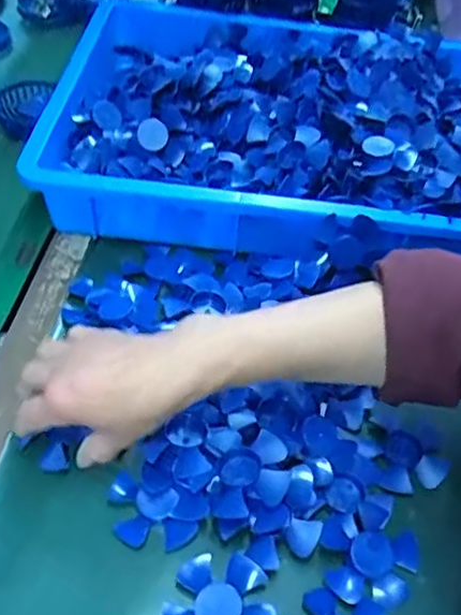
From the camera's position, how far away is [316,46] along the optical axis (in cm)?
80.6

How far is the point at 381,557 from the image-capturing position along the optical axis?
41.4cm

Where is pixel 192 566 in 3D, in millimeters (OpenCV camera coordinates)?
(-25, 171, 390)

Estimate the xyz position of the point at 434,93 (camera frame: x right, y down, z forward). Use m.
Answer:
(0.244, -0.252, 0.753)

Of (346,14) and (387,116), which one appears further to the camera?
(346,14)

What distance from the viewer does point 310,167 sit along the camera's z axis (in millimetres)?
608

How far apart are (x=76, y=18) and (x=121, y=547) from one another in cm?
84.5

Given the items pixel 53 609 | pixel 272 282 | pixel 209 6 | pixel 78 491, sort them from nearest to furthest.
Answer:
pixel 53 609 < pixel 78 491 < pixel 272 282 < pixel 209 6

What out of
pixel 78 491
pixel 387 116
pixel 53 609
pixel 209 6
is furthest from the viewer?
pixel 209 6

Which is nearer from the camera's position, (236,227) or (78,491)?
(78,491)

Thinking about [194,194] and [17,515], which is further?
[194,194]

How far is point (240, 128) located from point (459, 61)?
31.1 cm

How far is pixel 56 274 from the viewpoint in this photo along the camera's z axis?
0.602m

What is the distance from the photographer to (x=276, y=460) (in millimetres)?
433

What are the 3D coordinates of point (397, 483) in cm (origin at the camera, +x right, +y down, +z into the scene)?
(13.0, 13.7, 46.1)

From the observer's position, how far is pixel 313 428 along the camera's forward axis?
0.465 meters

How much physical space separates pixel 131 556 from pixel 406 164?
446 mm

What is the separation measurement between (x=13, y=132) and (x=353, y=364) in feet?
1.790

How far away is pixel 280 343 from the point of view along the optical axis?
388 mm

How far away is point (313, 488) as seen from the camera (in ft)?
1.437

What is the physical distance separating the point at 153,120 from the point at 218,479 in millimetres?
405

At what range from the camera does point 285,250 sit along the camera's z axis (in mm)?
607

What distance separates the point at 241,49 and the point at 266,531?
0.651 m
